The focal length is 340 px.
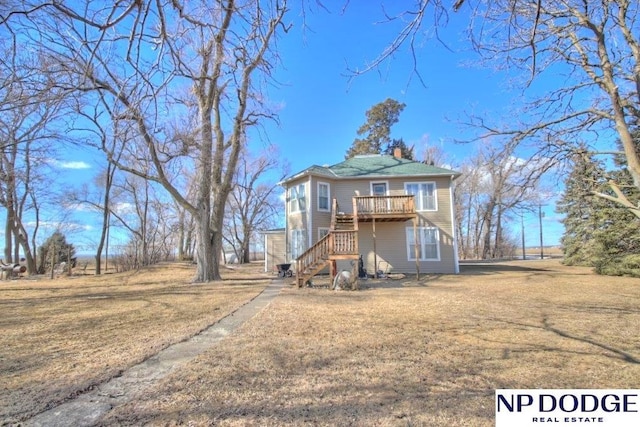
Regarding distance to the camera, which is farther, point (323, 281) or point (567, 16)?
point (323, 281)

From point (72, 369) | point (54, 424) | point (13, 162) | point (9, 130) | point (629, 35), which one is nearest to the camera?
point (54, 424)

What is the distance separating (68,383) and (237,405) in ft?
6.65

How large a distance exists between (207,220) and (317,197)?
6208 millimetres

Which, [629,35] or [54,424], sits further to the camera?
[629,35]

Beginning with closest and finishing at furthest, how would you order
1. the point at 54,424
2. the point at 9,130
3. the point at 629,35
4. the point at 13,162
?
the point at 54,424, the point at 629,35, the point at 9,130, the point at 13,162

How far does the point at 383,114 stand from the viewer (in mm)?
34156

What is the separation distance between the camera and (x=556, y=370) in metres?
4.02

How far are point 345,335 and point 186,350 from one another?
245cm

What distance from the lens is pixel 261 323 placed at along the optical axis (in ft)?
21.4

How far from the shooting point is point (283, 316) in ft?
23.5

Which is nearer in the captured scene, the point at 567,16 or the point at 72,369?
the point at 72,369

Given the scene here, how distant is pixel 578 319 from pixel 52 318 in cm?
1144

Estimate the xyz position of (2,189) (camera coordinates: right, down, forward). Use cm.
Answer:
(-1132, -86, 1202)

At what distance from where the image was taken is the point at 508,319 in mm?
6914

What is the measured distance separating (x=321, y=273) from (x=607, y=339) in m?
14.0

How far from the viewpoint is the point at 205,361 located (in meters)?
4.27

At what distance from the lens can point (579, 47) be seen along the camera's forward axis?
7.27 meters

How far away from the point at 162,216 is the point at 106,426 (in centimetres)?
3460

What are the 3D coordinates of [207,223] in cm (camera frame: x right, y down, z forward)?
(-490, 44, 1466)

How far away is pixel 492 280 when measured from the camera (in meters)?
14.7

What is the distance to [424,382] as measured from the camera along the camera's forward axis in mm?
3596

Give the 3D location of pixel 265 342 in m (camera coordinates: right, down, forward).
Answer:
(-0.83, 1.97, 5.15)
